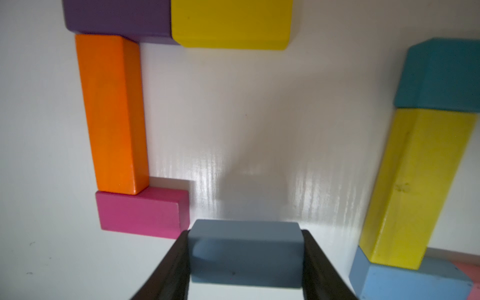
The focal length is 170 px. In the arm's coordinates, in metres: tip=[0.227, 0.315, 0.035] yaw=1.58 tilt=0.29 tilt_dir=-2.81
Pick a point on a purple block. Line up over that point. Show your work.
Purple block: at (117, 18)
Going straight down, the gripper lands at: (242, 244)
Offset right in the picture ≈ -0.073 m
Offset up in the picture ≈ 0.117 m
Picture right, in the arm's axes = (cos(yaw), sin(yaw)) = (cos(1.58), sin(1.58)) = (-0.009, 1.000)
Picture up, in the arm's axes = (-sin(yaw), cos(yaw)) = (-1.000, -0.009)
Move = offset right × picture right + offset up × picture up = -0.073 × (-0.009, 1.000) + 0.117 × (-1.000, -0.009) = (-0.116, -0.074) m
New position = tip + move = (0.227, 0.315) + (-0.116, -0.074) = (0.111, 0.241) m
Distance to move = √((-0.116)² + (-0.074)²) = 0.138 m
Lined up before the move (within 0.02 m)? 0.138 ≥ 0.02, so no
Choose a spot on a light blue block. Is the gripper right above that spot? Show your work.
Light blue block: at (246, 255)
Going straight down, the gripper lands at: (242, 244)
Offset right in the picture ≈ 0.003 m
Offset up in the picture ≈ 0.005 m (as if seen from straight overhead; perspective puts the point's pixel below the landing spot)
Picture right, in the arm's axes = (cos(yaw), sin(yaw)) = (cos(1.58), sin(1.58)) = (-0.009, 1.000)
Picture up, in the arm's axes = (-sin(yaw), cos(yaw)) = (-1.000, -0.009)
Move = offset right × picture right + offset up × picture up = 0.003 × (-0.009, 1.000) + 0.005 × (-1.000, -0.009) = (-0.005, 0.003) m
New position = tip + move = (0.227, 0.315) + (-0.005, 0.003) = (0.222, 0.318) m
Distance to move = √((-0.005)² + 0.003²) = 0.006 m
Lined up (within 0.02 m)? 0.006 < 0.02, so yes
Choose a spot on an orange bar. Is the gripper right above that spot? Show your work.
Orange bar: at (112, 111)
Going straight down, the gripper lands at: (242, 244)
Offset right in the picture ≈ -0.082 m
Offset up in the picture ≈ 0.069 m
Picture right, in the arm's axes = (cos(yaw), sin(yaw)) = (cos(1.58), sin(1.58)) = (-0.009, 1.000)
Picture up, in the arm's axes = (-sin(yaw), cos(yaw)) = (-1.000, -0.009)
Move = offset right × picture right + offset up × picture up = -0.082 × (-0.009, 1.000) + 0.069 × (-1.000, -0.009) = (-0.068, -0.083) m
New position = tip + move = (0.227, 0.315) + (-0.068, -0.083) = (0.159, 0.232) m
Distance to move = √((-0.068)² + (-0.083)²) = 0.107 m
Lined up (within 0.02 m)? 0.107 ≥ 0.02, so no
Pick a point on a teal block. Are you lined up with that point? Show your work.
Teal block: at (439, 75)
Going straight down, the gripper lands at: (242, 244)
Offset right in the picture ≈ 0.098 m
Offset up in the picture ≈ 0.085 m
Picture right, in the arm's axes = (cos(yaw), sin(yaw)) = (cos(1.58), sin(1.58)) = (-0.009, 1.000)
Picture up, in the arm's axes = (-sin(yaw), cos(yaw)) = (-1.000, -0.009)
Move = offset right × picture right + offset up × picture up = 0.098 × (-0.009, 1.000) + 0.085 × (-1.000, -0.009) = (-0.086, 0.097) m
New position = tip + move = (0.227, 0.315) + (-0.086, 0.097) = (0.141, 0.412) m
Distance to move = √((-0.086)² + 0.097²) = 0.130 m
Lined up (within 0.02 m)? 0.130 ≥ 0.02, so no
